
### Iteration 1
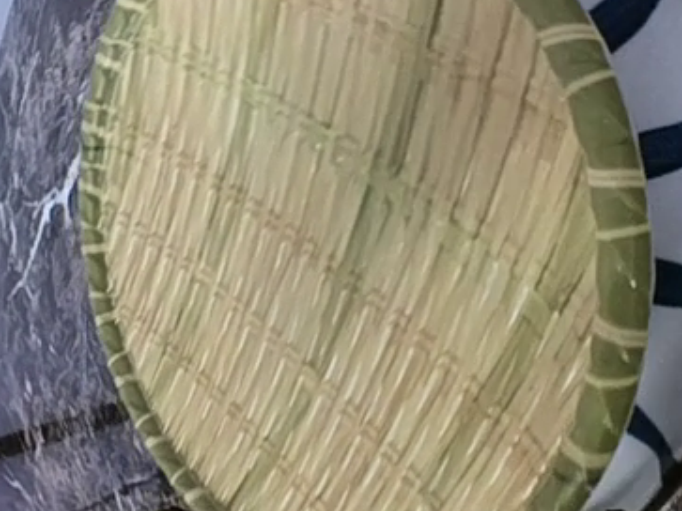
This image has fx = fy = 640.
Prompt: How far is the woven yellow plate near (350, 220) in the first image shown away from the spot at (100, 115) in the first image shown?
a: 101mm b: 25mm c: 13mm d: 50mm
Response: a: 101mm

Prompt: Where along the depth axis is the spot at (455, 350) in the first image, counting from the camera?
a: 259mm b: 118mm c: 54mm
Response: b: 118mm


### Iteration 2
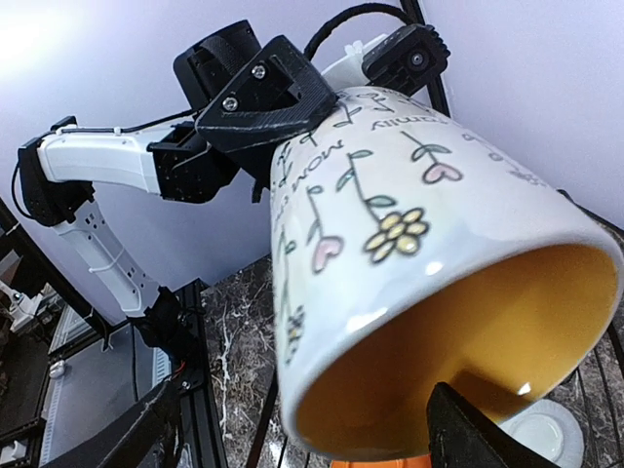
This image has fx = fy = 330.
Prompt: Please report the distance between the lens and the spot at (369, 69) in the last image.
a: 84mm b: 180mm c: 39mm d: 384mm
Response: b: 180mm

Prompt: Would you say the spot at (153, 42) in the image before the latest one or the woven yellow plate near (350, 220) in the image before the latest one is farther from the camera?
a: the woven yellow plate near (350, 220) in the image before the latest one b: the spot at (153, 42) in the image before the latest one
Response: b: the spot at (153, 42) in the image before the latest one

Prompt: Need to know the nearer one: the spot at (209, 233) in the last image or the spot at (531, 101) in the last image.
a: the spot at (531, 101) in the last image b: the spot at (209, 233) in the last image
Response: a: the spot at (531, 101) in the last image

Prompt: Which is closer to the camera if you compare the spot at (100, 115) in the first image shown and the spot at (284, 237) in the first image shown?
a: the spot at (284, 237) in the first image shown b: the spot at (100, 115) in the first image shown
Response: a: the spot at (284, 237) in the first image shown

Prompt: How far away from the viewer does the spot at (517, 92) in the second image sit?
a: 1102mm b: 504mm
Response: b: 504mm

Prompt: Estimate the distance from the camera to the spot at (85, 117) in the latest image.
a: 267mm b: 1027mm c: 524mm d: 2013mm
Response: c: 524mm

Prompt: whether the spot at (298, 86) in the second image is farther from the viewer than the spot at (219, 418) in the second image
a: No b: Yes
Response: a: No

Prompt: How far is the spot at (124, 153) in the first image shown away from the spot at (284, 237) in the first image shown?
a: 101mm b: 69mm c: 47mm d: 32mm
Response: b: 69mm

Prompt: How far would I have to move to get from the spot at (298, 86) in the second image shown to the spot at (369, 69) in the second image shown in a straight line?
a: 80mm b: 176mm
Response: a: 80mm

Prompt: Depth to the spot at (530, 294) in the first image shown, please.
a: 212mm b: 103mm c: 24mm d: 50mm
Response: b: 103mm

